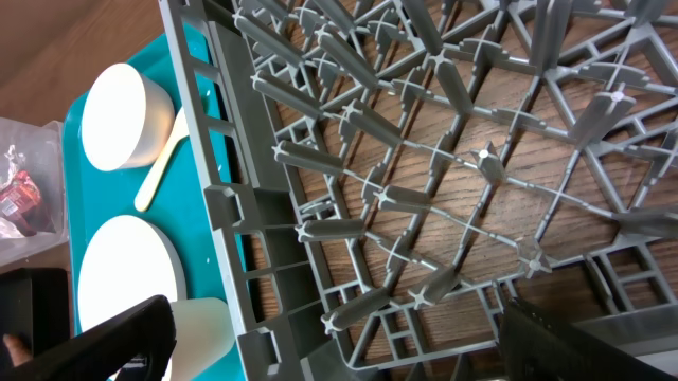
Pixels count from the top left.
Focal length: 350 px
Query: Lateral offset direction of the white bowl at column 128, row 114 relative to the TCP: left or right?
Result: Left.
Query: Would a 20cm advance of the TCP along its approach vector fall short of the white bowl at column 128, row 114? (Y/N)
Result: Y.
